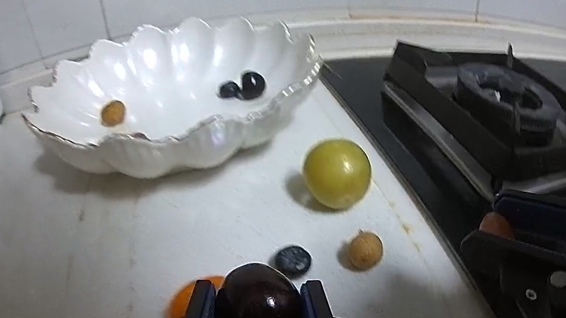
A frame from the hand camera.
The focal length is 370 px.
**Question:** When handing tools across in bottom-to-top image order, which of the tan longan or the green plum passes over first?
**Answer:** The tan longan.

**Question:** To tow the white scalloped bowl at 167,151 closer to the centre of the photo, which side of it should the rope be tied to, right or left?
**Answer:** Right.

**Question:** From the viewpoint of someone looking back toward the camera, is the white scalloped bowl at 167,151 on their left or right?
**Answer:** Right.

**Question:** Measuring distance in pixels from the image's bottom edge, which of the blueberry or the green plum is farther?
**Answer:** The green plum.

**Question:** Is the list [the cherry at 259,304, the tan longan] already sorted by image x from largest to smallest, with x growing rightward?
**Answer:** No.

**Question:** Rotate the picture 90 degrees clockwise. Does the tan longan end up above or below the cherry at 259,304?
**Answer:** Below.

